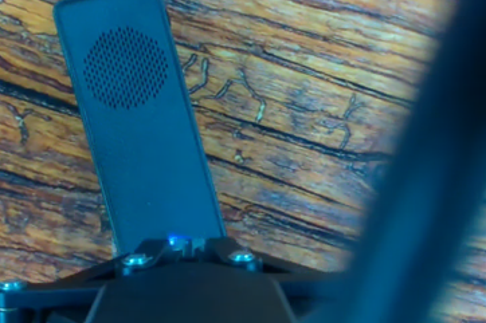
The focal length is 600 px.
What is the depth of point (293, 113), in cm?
38.8
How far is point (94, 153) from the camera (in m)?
0.326
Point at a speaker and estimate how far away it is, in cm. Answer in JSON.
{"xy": [112, 20], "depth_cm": 32.5}
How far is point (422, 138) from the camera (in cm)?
39.2
